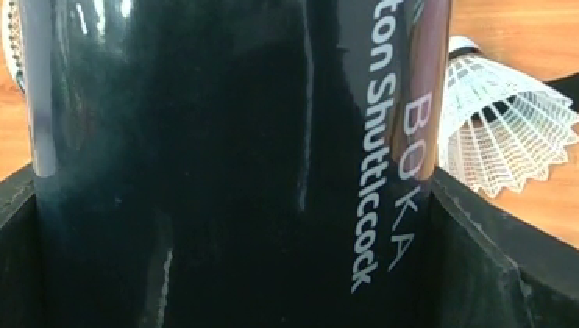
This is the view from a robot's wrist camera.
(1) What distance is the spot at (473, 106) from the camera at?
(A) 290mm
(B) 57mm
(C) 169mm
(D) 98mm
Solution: A
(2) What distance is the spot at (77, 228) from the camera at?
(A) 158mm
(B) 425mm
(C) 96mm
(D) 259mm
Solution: C
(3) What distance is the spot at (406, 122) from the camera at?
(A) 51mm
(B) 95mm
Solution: B
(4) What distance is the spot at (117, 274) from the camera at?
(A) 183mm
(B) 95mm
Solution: B
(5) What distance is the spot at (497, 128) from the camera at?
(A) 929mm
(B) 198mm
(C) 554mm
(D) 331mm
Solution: D
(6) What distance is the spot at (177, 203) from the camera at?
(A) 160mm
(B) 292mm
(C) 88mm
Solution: C
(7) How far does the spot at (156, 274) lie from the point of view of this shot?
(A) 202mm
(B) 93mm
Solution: B
